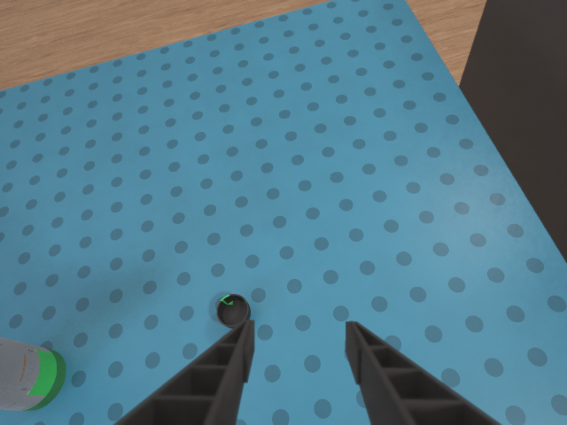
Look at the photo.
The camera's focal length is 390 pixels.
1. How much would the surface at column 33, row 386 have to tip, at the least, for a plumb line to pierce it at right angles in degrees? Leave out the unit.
90
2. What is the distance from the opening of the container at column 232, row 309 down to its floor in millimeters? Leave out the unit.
15
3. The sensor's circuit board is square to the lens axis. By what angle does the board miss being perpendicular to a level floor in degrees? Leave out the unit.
61
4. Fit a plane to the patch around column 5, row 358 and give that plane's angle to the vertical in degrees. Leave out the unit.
0
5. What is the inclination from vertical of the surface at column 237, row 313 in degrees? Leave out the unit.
90
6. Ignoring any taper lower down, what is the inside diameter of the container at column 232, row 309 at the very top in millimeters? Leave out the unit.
30
